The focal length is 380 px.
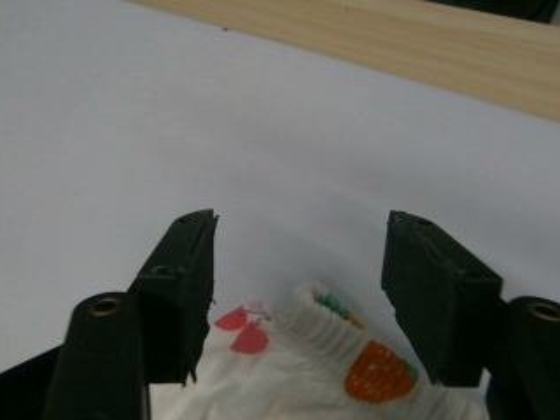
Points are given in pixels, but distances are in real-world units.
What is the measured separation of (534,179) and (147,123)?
175mm

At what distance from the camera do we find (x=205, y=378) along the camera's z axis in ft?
0.397

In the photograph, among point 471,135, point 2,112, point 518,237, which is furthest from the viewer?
point 2,112

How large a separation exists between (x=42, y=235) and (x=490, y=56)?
0.251 m

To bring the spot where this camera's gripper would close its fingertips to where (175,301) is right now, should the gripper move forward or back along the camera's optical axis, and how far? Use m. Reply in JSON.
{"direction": "back", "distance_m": 0.043}

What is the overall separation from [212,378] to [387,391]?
5.3 cm

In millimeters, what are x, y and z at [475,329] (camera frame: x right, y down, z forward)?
(36, 22, 72)

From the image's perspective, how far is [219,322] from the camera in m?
0.130

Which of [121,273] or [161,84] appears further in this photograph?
[161,84]

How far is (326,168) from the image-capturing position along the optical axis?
16.5 cm

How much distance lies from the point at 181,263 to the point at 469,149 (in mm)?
137

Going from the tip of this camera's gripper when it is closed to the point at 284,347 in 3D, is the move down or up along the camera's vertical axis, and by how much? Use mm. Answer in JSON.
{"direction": "down", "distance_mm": 37}

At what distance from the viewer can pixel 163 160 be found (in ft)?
0.584

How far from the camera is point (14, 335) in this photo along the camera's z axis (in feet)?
0.465

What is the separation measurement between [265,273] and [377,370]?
0.169 ft

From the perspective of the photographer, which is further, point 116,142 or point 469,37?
point 469,37

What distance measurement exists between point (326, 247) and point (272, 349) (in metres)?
0.044

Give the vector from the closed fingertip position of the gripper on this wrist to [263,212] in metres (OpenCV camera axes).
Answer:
(-0.010, -0.005, 0.044)

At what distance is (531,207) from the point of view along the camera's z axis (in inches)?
5.73

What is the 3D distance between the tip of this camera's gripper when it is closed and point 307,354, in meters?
0.039

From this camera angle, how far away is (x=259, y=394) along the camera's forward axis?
0.116 meters

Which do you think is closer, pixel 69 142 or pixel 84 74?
pixel 69 142

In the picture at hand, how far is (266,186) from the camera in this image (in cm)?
16.4

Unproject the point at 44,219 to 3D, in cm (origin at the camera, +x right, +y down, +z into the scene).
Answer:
(-10.8, 0.4, 16.8)

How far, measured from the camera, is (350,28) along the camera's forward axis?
9.66 inches

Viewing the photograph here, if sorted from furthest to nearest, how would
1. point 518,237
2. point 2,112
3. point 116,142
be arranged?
point 2,112 > point 116,142 > point 518,237

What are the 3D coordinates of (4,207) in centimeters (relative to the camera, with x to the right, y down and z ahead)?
(-13.2, -0.1, 17.5)
